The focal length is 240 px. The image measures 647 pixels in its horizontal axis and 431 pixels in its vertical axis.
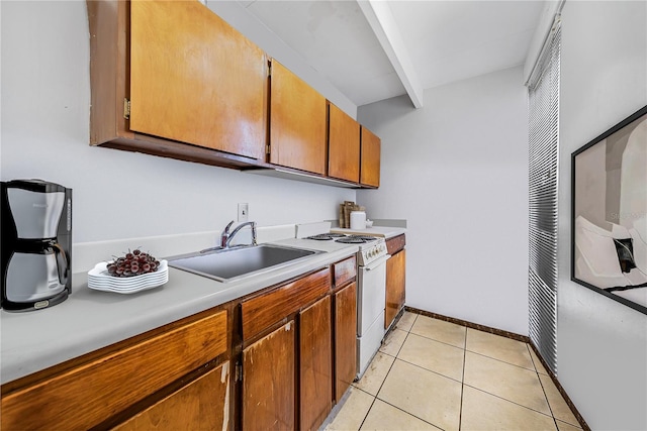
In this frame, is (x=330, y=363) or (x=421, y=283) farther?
(x=421, y=283)

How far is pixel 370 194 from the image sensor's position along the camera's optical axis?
3.13 meters

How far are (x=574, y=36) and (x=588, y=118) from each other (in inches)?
22.6

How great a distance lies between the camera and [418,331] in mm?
2436

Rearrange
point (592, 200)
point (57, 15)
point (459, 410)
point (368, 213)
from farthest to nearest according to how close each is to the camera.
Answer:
1. point (368, 213)
2. point (459, 410)
3. point (592, 200)
4. point (57, 15)

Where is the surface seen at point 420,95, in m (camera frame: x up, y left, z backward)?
(1.33, -1.07, -2.69)

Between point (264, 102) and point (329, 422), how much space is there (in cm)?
185

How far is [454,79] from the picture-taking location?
259 cm

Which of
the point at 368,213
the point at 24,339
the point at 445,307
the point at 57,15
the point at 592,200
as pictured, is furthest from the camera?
the point at 368,213

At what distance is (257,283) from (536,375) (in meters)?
2.22

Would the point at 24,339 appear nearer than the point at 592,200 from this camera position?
Yes

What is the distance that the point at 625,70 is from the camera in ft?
3.46

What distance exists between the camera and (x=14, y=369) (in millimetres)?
440

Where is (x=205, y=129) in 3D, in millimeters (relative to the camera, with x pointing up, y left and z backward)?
(380, 521, -1079)

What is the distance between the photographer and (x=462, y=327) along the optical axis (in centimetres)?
253

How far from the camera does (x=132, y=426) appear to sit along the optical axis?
597 millimetres

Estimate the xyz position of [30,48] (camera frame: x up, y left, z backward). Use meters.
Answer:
(0.61, 1.06, -0.89)

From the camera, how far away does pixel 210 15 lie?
1.08m

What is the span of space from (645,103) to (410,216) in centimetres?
200

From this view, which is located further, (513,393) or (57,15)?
(513,393)

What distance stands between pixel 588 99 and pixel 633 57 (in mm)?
336

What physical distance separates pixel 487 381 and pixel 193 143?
240 cm

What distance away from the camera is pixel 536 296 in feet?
6.90
